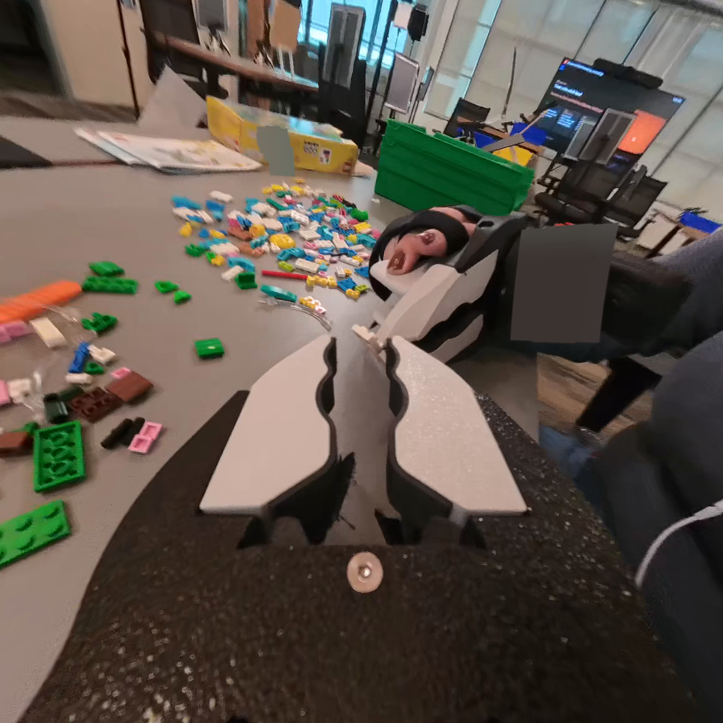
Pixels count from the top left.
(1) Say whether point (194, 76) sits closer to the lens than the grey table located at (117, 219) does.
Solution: no
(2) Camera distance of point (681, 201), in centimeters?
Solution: Around 479.3 centimeters.
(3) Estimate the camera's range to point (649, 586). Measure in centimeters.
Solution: Roughly 20.0 centimeters from the viewpoint.
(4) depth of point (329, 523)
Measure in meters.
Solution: Close to 0.155 meters.
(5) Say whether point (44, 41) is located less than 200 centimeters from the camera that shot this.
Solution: no
